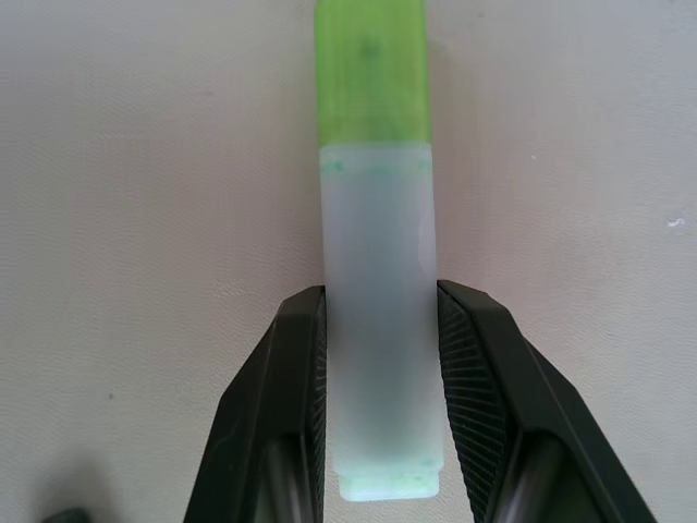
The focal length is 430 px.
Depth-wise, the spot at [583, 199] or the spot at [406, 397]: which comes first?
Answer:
The spot at [406, 397]
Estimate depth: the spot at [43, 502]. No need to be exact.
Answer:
0.10m
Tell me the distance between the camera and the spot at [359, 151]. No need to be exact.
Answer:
0.08m
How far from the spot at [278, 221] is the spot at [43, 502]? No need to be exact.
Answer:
0.09m
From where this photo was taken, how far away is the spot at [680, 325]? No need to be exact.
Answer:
0.11m
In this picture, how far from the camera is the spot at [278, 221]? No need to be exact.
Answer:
0.10m
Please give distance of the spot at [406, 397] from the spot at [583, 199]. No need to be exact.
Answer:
0.07m
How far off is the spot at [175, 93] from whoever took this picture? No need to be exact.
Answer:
0.10m
